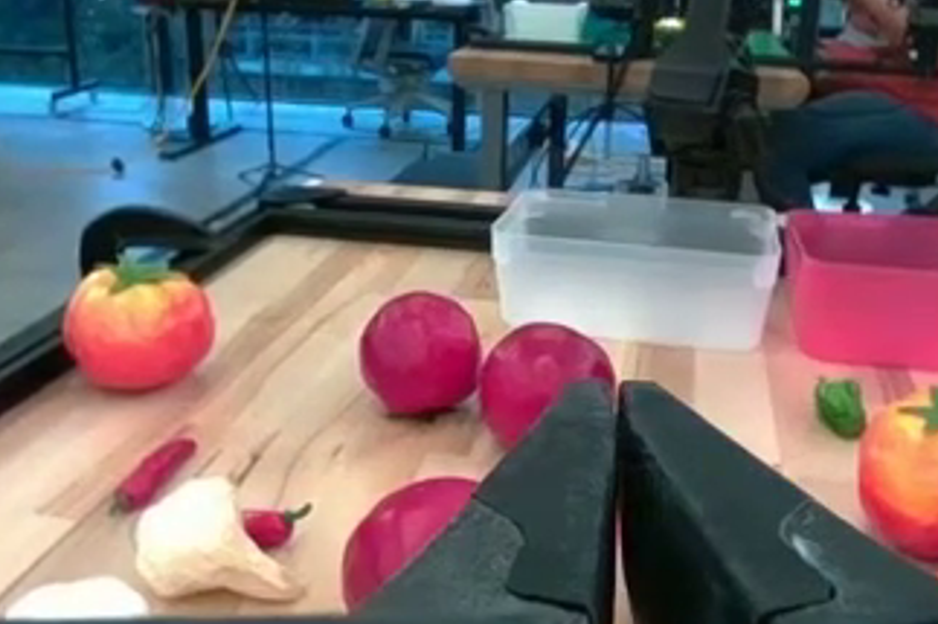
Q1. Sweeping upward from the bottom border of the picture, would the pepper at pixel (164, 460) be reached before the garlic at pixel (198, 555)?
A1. no

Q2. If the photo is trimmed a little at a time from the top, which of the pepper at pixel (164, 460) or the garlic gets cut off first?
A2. the pepper

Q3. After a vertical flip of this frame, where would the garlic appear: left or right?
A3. left

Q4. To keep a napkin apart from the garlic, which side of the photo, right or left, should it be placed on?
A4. right

